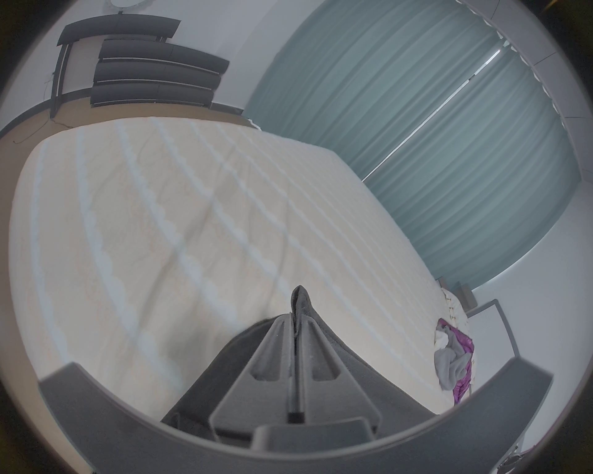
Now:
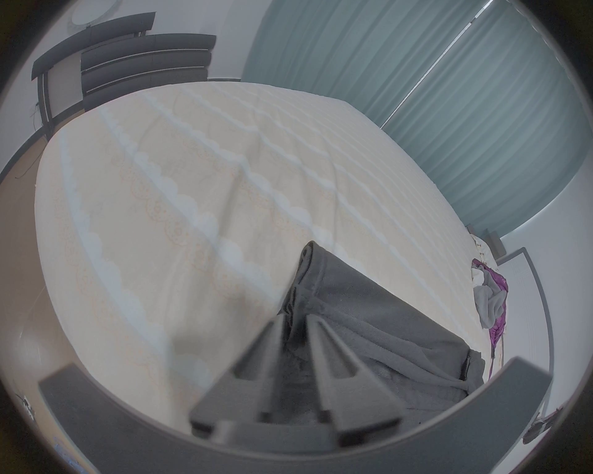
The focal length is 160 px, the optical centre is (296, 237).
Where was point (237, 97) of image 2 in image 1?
[211, 144]
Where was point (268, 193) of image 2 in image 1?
[197, 282]
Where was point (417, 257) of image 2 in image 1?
[366, 339]
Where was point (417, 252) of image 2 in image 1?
[369, 333]
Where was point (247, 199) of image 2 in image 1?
[173, 290]
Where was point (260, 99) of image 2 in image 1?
[235, 148]
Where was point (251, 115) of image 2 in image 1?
[215, 171]
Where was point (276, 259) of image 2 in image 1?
[191, 356]
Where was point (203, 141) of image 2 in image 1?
[150, 207]
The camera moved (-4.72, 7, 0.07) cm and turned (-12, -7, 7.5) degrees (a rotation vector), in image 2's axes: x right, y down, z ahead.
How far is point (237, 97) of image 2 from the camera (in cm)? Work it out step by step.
Match in image 1: (211, 144)
Lens distortion: too large to triangulate
Depth by eye: about 26.0 cm
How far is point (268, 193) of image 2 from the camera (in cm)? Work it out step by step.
Match in image 1: (197, 282)
Lens distortion: too large to triangulate
Depth by eye: about 15.9 cm
